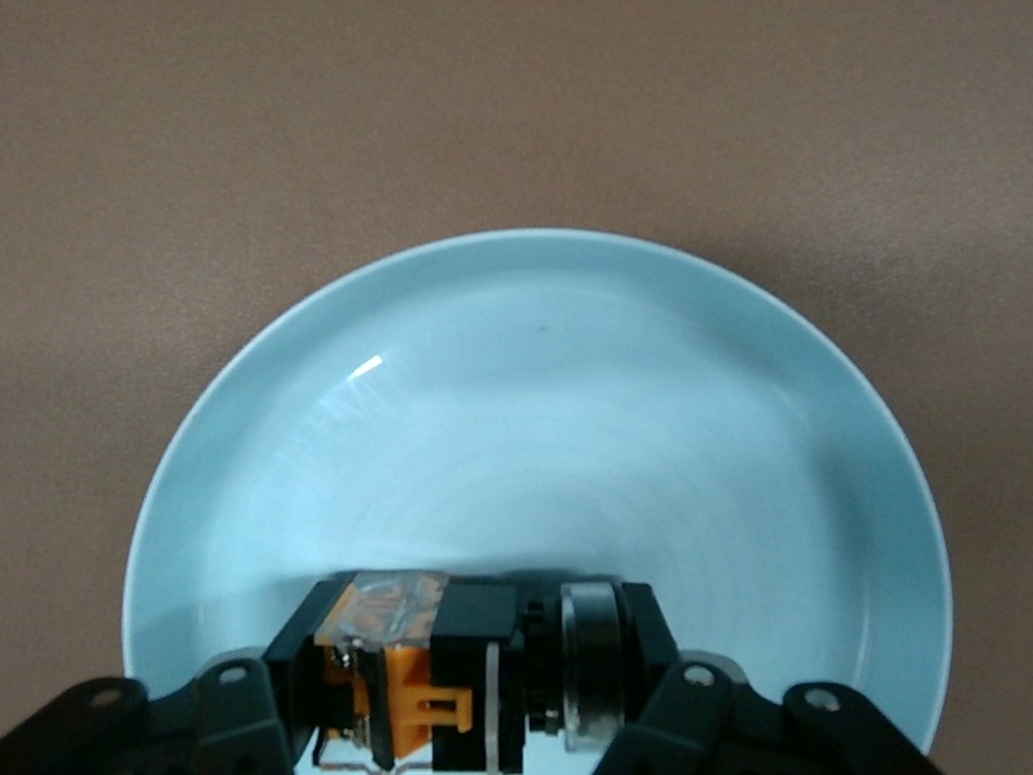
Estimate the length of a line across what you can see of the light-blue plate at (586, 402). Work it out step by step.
True size: about 16.5 cm
Edges: (169, 448), (932, 502)
Apparent size = sqrt((932 - 169)^2 + (502 - 448)^2) = 765 px
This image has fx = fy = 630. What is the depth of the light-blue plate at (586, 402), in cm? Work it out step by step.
Distance from the camera = focal length * true size / apparent size = 630 * 16.5 / 765 = 13.6 cm
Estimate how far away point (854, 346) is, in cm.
15.4
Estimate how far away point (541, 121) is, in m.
0.15
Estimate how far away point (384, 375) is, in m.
0.14
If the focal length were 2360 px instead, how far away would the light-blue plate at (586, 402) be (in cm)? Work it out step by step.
Distance from the camera = focal length * true size / apparent size = 2360 * 16.5 / 765 = 50.9 cm
